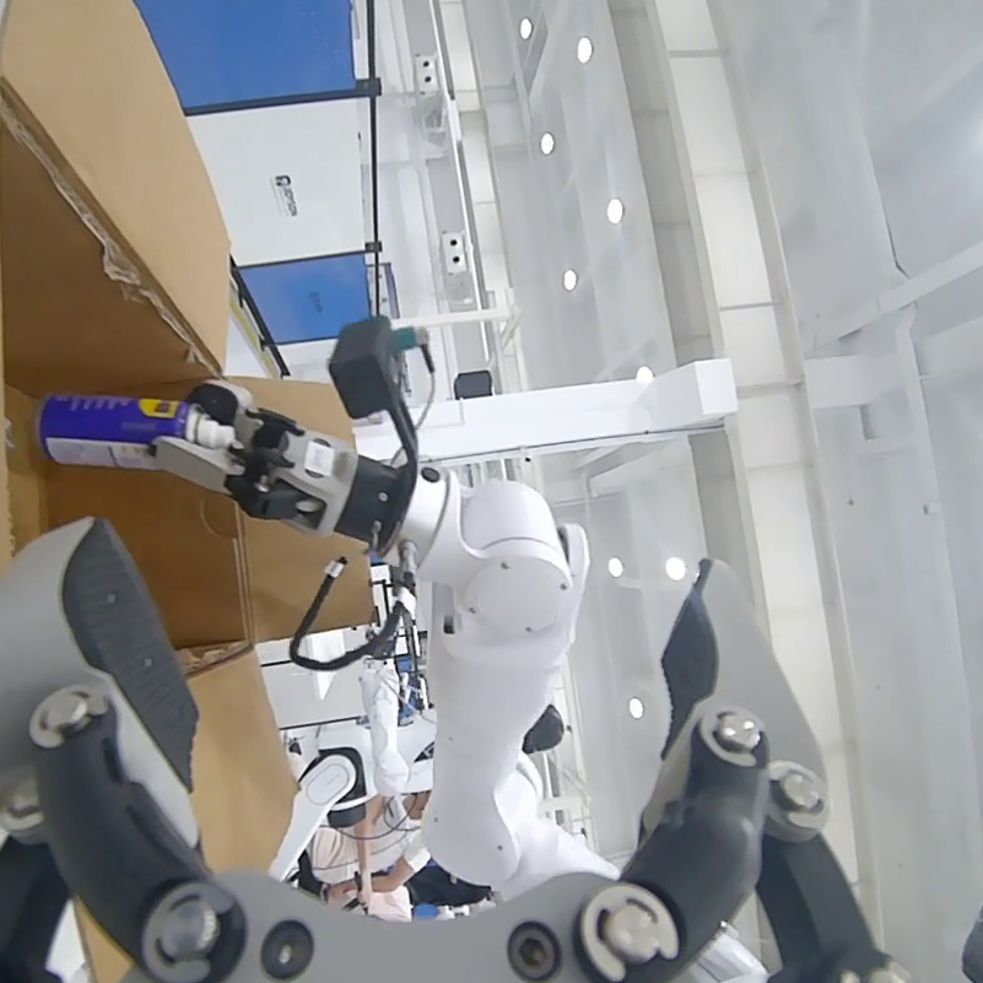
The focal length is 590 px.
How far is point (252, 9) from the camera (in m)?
2.155
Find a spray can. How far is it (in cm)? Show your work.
Position in the image: (79, 427)
Opposite edges: (133, 468), (137, 398)
Size in pixels = √((137 − 133)² + (468 − 398)²) = 70 px
Real size ≈ 4.6 cm
Distance = focal length × real size / size in pixels = 590 × 4.6 / 70 = 38.8 cm
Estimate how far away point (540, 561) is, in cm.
39.2
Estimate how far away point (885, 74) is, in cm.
349.1
